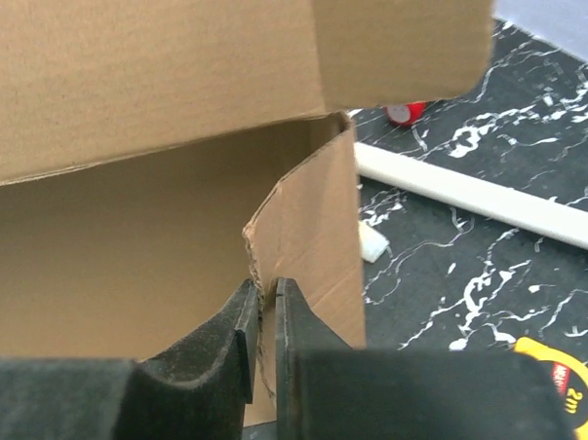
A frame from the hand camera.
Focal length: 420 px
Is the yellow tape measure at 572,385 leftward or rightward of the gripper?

Right, no doubt.

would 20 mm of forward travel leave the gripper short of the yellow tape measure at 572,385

no

